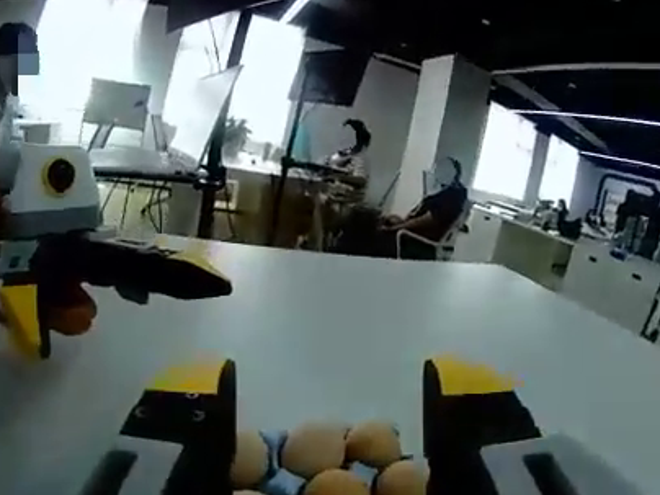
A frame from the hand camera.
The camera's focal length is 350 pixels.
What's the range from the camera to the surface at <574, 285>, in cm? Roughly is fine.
205
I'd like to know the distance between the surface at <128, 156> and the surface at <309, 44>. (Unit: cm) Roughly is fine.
415
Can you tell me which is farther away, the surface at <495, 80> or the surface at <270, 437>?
surface at <495, 80>
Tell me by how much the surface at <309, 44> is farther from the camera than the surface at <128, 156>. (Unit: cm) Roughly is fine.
331
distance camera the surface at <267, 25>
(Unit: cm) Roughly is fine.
371
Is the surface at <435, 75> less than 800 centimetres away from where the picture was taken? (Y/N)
Y
